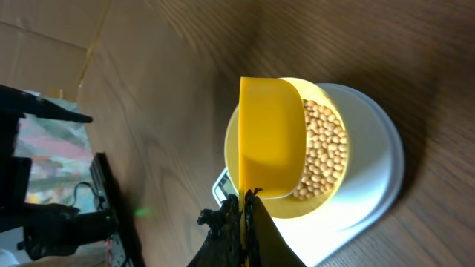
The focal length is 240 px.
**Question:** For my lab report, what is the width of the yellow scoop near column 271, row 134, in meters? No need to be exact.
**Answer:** Approximately 0.03 m.

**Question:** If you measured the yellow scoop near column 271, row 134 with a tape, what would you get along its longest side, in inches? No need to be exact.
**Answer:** Approximately 2 in.

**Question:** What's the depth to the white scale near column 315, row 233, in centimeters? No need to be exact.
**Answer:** Approximately 23 cm.

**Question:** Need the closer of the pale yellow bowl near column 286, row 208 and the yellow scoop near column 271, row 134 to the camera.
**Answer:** The yellow scoop.

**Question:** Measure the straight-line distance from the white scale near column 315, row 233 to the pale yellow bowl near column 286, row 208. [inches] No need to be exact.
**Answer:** Approximately 2 in.

